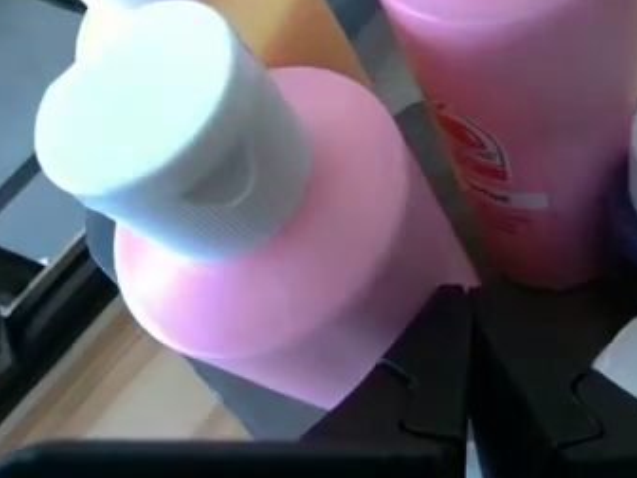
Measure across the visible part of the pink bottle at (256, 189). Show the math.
Actual size ≈ 4.7 cm
Opposite edges: (127, 301), (368, 93)
Apparent size = √((368 − 127)² + (301 − 93)²) = 318 px
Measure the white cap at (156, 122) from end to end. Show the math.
Actual size ≈ 3.0 cm
Opposite edges: (97, 54), (261, 243)
Apparent size = √((261 − 97)² + (243 − 54)²) = 250 px
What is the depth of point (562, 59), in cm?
10.3
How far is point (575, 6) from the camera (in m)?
0.096
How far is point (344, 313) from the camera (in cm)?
8.3
